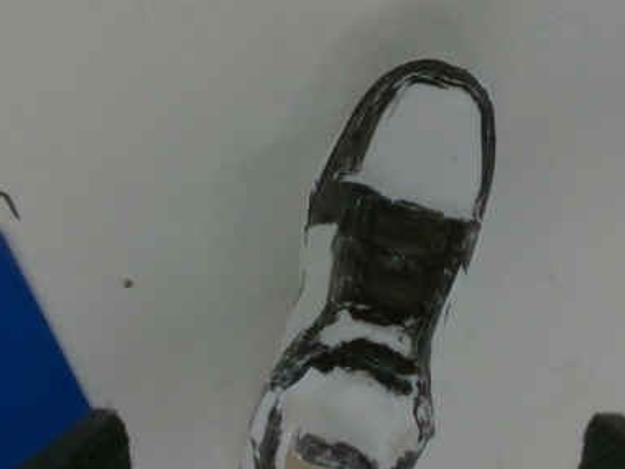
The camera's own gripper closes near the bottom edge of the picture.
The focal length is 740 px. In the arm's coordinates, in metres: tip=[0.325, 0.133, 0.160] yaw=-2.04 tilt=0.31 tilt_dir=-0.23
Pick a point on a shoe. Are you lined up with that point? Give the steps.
Shoe: pixel (342, 415)
Spot straight below the gripper: (361, 369)
Offset right in the picture ≈ -0.005 m
Offset up in the picture ≈ -0.012 m
Picture right, in the arm's axes = (cos(yaw), sin(yaw)) = (cos(-2.04), sin(-2.04)) = (-0.452, -0.892)
Picture up, in the arm's axes = (-sin(yaw), cos(yaw)) = (0.892, -0.452)
Move = offset right × picture right + offset up × picture up = -0.005 × (-0.452, -0.892) + (-0.012) × (0.892, -0.452) = (-0.008, 0.010) m
Goal = tip + move = (0.325, 0.133) + (-0.008, 0.010) = (0.317, 0.143) m
Length of the move = √((-0.008)² + 0.010²) = 0.013 m
Lined up (within 0.02 m)? 0.013 < 0.02, so yes
